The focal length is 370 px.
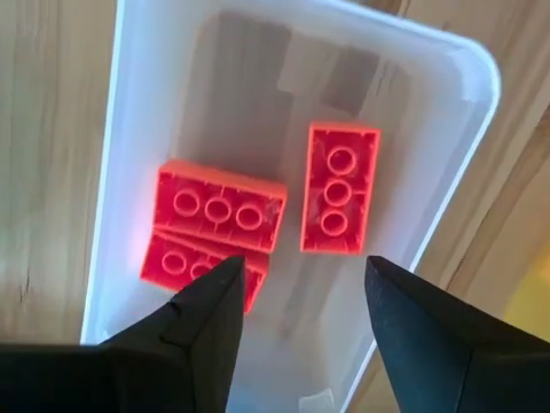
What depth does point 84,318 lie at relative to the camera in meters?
0.251

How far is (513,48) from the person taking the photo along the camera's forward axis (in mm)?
178

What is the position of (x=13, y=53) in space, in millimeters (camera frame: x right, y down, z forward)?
(-135, -79, 191)

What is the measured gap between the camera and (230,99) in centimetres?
19.4

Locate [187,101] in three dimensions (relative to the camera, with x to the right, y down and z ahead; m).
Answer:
(-0.046, -0.055, 0.196)

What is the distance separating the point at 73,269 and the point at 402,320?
0.223m

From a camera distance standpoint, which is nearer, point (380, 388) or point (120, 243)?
point (120, 243)

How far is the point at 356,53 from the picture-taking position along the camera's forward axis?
0.182 meters

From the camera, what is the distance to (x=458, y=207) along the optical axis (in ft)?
0.682

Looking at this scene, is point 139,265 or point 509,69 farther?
point 139,265

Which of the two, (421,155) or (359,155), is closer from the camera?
(359,155)

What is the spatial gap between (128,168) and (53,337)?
145 millimetres

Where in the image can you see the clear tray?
(447, 172)

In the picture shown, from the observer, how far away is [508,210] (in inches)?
8.20

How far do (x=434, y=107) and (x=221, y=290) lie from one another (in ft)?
0.520

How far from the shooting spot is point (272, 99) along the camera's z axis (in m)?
0.192

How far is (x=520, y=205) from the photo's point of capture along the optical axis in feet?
0.678

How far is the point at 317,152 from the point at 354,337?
134 mm
